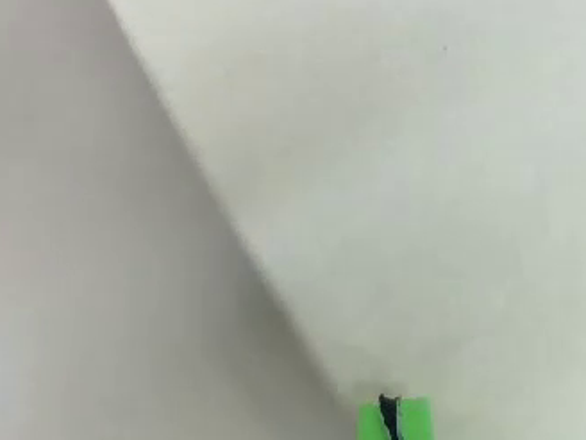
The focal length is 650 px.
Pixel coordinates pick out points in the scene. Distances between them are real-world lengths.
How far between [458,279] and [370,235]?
0.03m

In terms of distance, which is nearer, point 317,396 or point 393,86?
point 393,86

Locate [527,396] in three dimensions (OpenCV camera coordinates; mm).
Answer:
(63, 47, 161)

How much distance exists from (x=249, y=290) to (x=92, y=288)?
0.08m

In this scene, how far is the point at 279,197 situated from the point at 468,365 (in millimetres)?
65

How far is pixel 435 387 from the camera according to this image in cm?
15.9

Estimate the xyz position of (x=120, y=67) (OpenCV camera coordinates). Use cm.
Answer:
(-7.6, -6.7, 27.4)

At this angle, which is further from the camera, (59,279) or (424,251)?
(59,279)

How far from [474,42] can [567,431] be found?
0.11m

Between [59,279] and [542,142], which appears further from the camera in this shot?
[59,279]

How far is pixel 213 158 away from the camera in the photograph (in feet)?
0.49

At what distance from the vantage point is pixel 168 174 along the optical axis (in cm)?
28.0

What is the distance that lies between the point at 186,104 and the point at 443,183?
0.207 feet

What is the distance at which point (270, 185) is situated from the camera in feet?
0.49

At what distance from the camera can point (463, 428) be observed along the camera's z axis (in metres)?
0.16

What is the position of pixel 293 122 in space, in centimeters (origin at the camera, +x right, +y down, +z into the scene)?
(0.0, -2.2, 14.8)

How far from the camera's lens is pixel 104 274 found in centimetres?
29.2

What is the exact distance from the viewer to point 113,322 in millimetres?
296

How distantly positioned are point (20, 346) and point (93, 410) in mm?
49

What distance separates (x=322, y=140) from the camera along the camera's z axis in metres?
0.15

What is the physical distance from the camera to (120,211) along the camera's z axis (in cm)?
28.6
